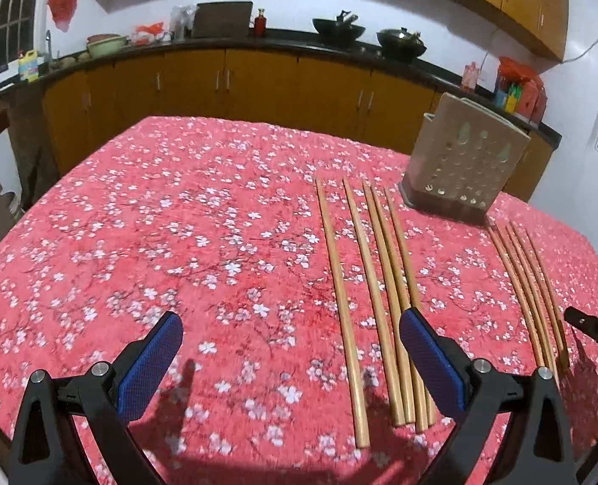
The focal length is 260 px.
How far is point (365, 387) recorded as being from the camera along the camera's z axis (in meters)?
0.140

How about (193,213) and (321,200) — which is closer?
(193,213)

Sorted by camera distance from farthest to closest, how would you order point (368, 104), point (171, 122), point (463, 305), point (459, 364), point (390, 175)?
point (368, 104)
point (171, 122)
point (390, 175)
point (463, 305)
point (459, 364)

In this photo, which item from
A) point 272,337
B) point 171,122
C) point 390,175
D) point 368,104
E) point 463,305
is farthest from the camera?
point 368,104

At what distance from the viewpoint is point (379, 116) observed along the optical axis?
4.137ft

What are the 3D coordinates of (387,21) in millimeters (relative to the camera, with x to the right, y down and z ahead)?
(625, -1520, 1244)

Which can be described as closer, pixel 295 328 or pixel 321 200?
pixel 295 328

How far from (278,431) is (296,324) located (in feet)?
0.236

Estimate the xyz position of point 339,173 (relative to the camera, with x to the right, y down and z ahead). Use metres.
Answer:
(0.052, -0.089, 0.326)

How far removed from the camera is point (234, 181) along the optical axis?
27.6 centimetres

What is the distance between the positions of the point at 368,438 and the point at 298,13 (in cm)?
202.4

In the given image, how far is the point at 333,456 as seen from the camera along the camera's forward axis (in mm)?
107

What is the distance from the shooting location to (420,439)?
0.115 metres

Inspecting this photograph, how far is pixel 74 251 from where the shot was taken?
168 mm

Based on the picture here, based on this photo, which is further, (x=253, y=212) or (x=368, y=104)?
(x=368, y=104)

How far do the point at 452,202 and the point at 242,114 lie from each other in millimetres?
1305

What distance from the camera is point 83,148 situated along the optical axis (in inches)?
40.57

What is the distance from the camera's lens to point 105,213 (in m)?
0.207

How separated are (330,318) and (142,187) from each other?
0.232m

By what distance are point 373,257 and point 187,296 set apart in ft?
0.512

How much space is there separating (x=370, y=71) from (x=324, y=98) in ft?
0.945

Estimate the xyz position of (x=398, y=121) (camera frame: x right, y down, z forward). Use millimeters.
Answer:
(558, -668, 1267)

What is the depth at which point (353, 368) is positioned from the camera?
147 mm
